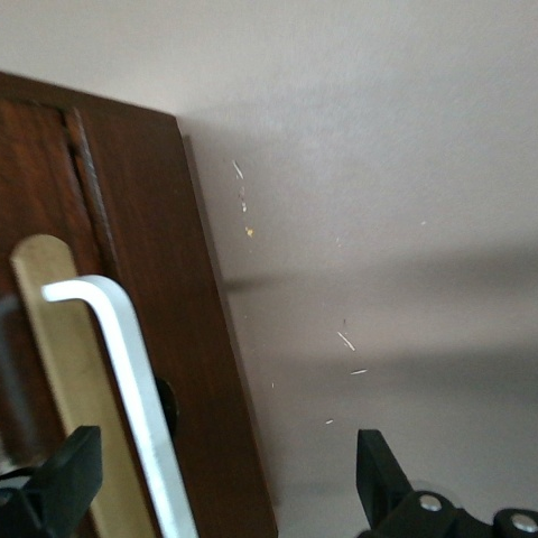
Quick one: lateral offset from the jaws to the handle bar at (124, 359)?
Answer:
Best guess: 4.2 centimetres left.
In the wrist camera, up or down from the end effector centerline, how far is the handle bar?
Answer:
Moving 2.8 centimetres up aligns it.
Given the gripper's current pointing direction, how far ahead of the fingertips is the handle bar?
Answer:
Something like 1.0 centimetres.
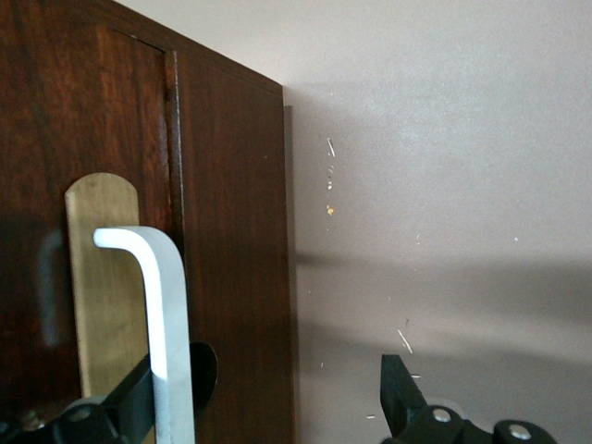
Quick one: lateral offset from the jaws to the white handle at (166, 324)?
Answer:
Best guess: 3.6 centimetres left.
In the wrist camera, up or down from the end effector centerline, how far is the white handle at (166, 324)?
Answer:
Moving 3.1 centimetres up aligns it.
